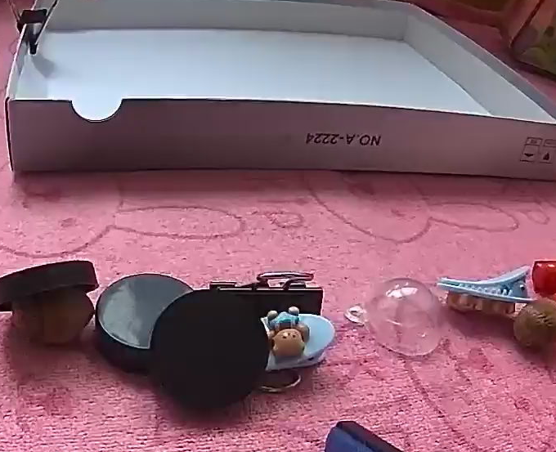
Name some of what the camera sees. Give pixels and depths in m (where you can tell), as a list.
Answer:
- nut [44, 298]: 0.165 m
- clear dome [408, 315]
- blue charm [298, 331]: 0.178 m
- shallow white box [289, 147]: 0.274 m
- blue hair clip [486, 290]: 0.213 m

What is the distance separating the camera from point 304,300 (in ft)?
0.626

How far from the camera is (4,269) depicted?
19.9 cm

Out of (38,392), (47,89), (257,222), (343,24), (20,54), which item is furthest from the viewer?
(343,24)

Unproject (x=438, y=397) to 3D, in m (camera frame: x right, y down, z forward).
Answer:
(0.053, 0.053, 0.185)

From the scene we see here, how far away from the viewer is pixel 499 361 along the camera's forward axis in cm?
20.4

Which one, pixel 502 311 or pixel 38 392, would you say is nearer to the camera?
pixel 38 392

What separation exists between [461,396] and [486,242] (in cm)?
9.8

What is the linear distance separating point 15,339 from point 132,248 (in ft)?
0.197

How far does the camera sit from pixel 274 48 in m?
0.430

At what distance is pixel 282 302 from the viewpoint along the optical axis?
0.617 feet

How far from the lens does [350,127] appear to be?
0.277m

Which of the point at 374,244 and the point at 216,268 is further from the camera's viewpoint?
the point at 374,244

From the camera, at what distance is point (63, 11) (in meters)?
0.417

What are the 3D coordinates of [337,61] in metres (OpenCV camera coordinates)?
(0.046, -0.117, 0.429)

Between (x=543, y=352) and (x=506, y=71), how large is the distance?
23.2 cm

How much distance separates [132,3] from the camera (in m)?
0.430

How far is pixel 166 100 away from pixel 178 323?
11.5 cm
